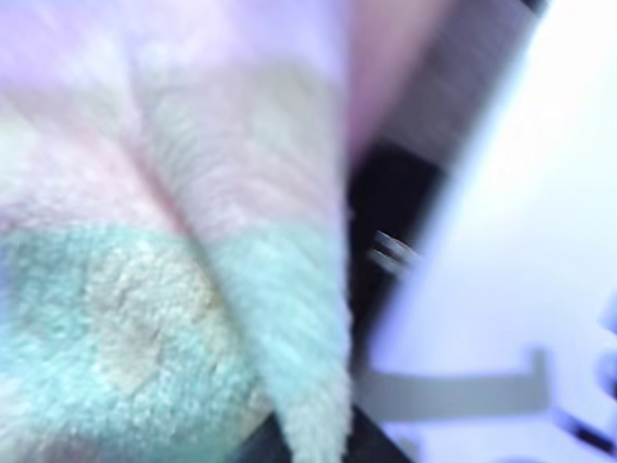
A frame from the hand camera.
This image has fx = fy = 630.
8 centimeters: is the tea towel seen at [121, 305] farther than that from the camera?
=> yep
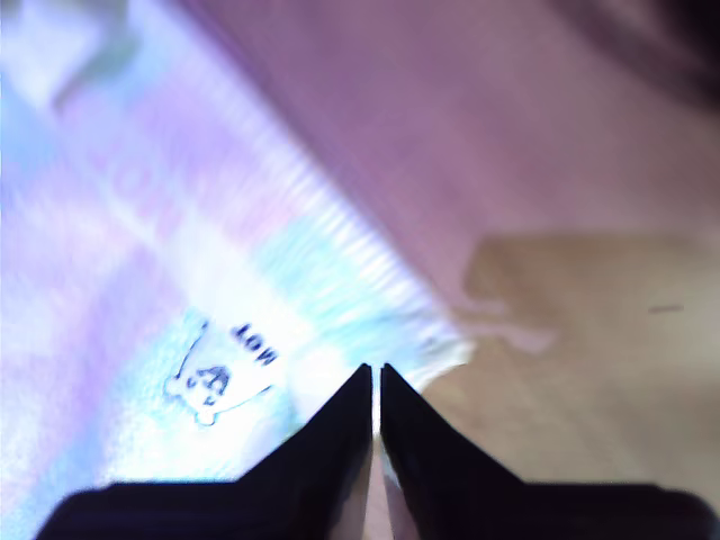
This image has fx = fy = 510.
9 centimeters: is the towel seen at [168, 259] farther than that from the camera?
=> yep
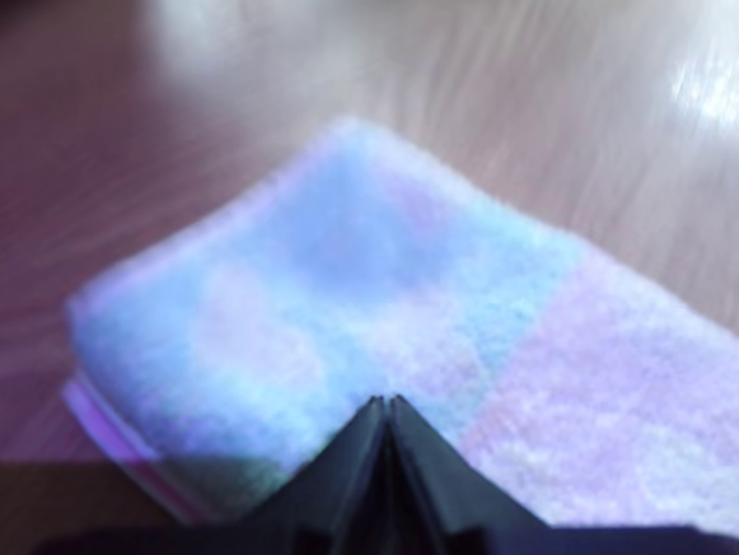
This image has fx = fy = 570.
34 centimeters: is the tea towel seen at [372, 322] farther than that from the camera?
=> nope
